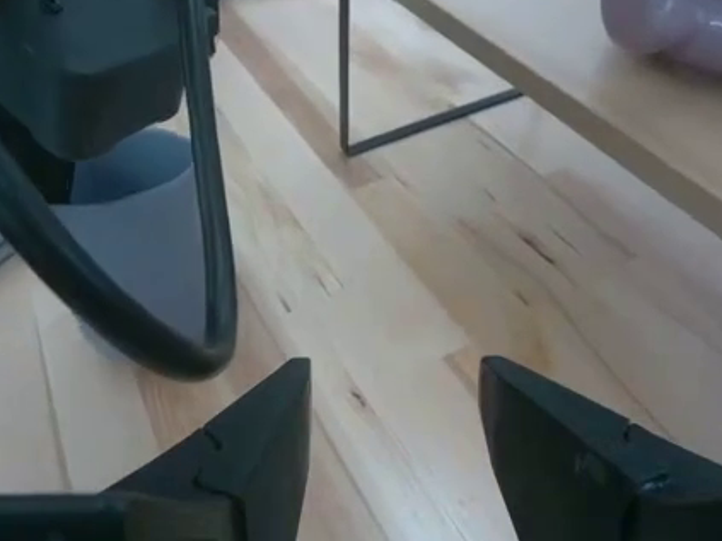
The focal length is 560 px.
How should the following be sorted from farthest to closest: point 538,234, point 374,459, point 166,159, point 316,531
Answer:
point 538,234 > point 166,159 > point 374,459 > point 316,531

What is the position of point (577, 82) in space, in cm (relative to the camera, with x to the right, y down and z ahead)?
(8.6, -7.4, 22.4)

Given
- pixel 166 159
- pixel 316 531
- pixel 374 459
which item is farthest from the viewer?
pixel 166 159

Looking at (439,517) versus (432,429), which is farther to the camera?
(432,429)

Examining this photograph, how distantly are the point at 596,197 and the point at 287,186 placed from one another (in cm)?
22.1

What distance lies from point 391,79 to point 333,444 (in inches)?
13.67

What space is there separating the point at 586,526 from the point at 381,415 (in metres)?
0.23

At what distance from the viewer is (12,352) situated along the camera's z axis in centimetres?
31.4

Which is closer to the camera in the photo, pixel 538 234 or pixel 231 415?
pixel 231 415

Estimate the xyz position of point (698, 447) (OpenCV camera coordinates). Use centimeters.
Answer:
(16.7, 8.8, 27.7)

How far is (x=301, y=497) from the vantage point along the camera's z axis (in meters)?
0.09

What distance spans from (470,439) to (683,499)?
9.28 inches

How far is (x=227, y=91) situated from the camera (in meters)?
0.50

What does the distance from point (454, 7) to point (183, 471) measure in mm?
262

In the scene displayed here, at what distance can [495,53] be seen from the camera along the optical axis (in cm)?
24.5

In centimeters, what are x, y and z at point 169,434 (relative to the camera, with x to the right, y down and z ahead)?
(-9.9, 8.4, 28.1)

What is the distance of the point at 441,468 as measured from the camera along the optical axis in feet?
0.89

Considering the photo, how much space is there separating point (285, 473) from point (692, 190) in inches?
6.67

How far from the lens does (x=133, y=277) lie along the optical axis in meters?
0.27

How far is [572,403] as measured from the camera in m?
0.08

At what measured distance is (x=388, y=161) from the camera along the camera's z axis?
0.43 m

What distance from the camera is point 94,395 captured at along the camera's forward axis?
0.969 feet
